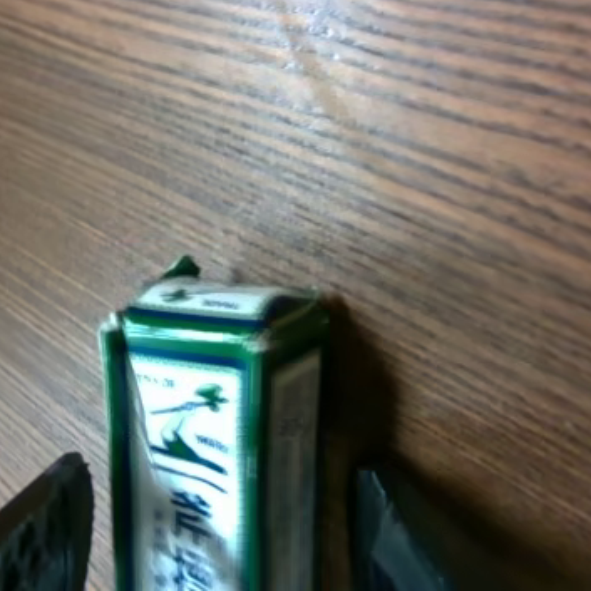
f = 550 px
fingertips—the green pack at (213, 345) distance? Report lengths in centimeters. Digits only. 3.0
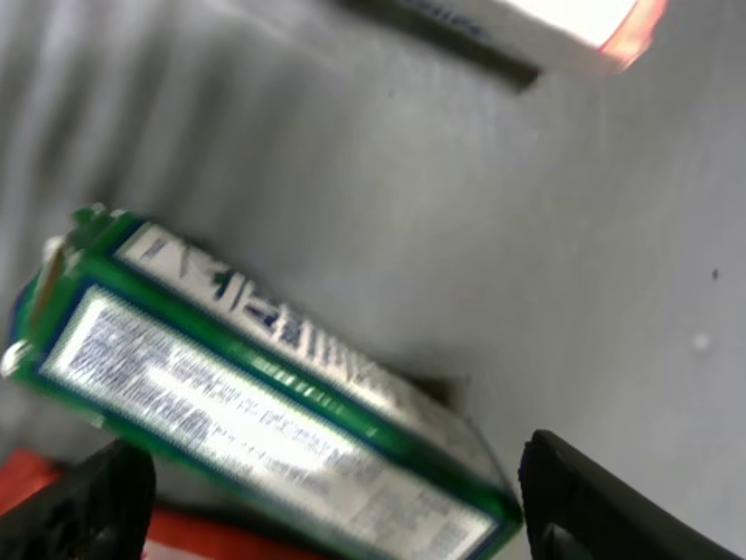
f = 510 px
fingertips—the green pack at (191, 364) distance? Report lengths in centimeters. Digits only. 3.4
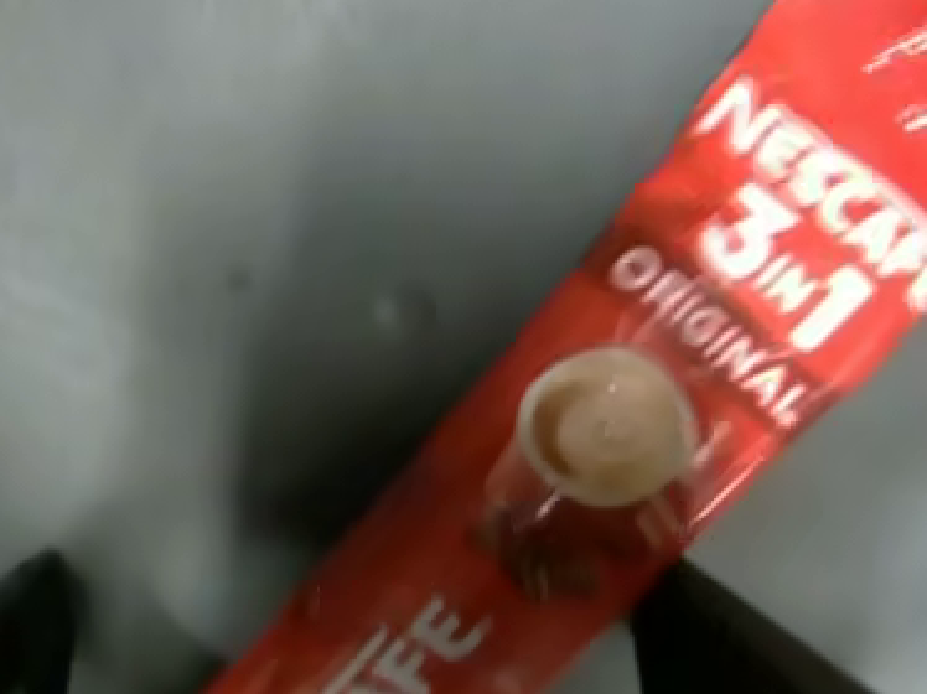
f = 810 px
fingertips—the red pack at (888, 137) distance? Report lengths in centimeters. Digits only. 7.6
